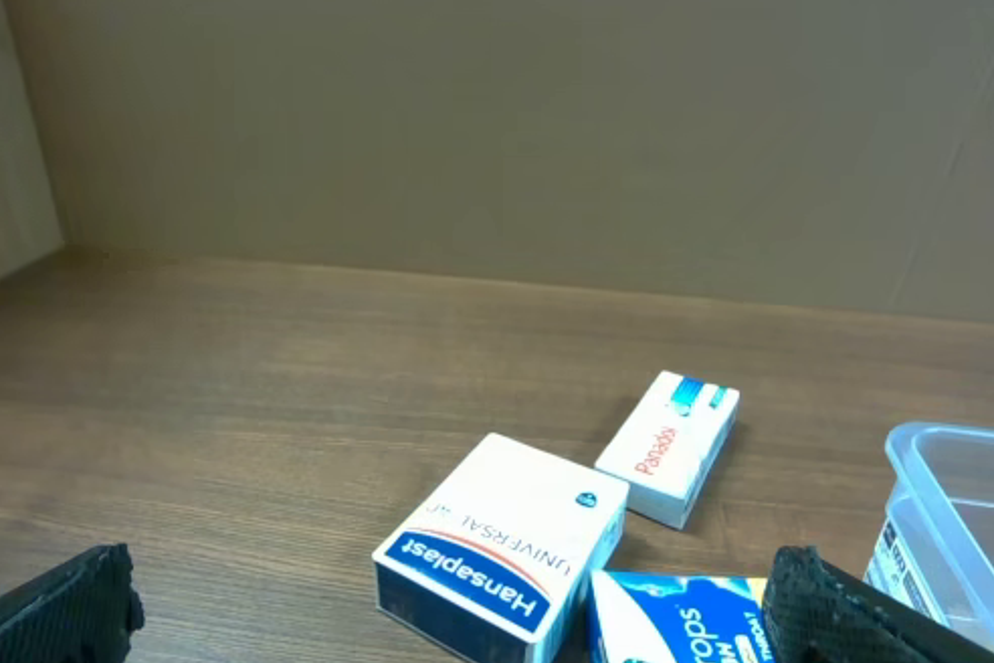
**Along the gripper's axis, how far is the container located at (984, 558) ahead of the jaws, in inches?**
3.0 in

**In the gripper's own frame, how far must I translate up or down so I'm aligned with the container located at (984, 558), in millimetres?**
down 70 mm

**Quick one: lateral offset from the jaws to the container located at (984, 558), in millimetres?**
right 159 mm

